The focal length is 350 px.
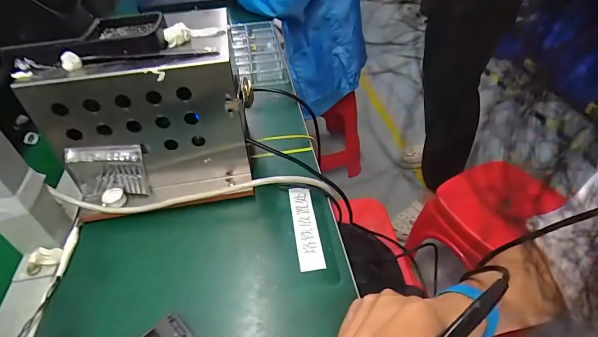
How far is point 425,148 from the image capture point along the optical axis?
136.6 cm

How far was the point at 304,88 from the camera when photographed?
1095 millimetres

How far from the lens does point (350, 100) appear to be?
1218 millimetres

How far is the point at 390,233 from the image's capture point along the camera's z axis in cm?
68.7

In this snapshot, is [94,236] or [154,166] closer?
[94,236]

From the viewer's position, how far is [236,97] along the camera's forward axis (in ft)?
1.188

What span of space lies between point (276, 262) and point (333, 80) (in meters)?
0.851

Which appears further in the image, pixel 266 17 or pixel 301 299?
pixel 266 17

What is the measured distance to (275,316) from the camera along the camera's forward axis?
0.317 m

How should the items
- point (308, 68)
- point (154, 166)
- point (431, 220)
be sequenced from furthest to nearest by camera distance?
point (308, 68) > point (431, 220) > point (154, 166)

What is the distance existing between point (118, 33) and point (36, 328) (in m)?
0.303

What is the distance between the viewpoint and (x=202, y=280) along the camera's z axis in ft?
1.156

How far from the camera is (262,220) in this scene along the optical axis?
40.8 centimetres

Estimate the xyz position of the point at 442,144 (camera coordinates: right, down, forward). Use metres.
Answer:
(0.582, -0.098, 1.415)

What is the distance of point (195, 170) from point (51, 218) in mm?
158

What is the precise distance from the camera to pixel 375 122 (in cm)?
146.7

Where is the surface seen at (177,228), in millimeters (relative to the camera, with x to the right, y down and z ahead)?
(-137, 67, 395)

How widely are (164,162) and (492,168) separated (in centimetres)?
75.8

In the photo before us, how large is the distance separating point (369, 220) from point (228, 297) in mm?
417

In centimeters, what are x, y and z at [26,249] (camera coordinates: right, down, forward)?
(-28.5, 8.5, 36.6)

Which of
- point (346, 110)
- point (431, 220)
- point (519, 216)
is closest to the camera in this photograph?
point (519, 216)

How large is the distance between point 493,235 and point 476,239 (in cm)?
3.5
